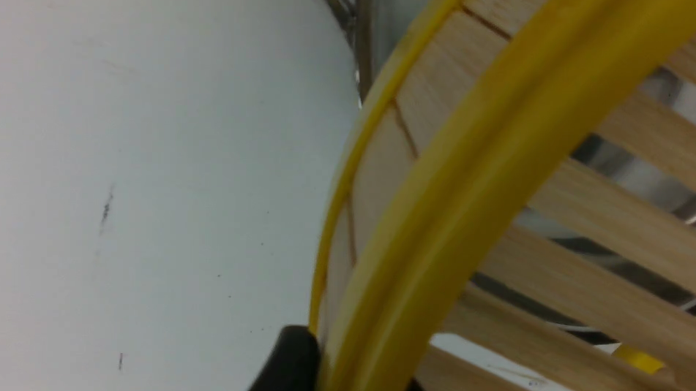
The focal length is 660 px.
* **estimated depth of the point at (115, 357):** 27.8 centimetres.
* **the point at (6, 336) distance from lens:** 25.8 centimetres.
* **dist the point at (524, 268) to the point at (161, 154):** 17.0 centimetres.
